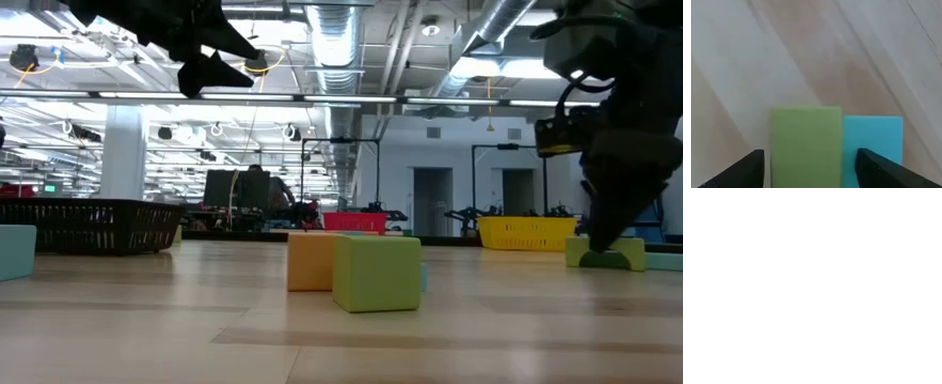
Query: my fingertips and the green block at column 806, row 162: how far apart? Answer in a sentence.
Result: The gap between the jaw tips and the green block at column 806, row 162 is about 1 cm.
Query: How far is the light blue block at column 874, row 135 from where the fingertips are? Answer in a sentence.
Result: The gap from the gripper tips to the light blue block at column 874, row 135 is around 3 cm.
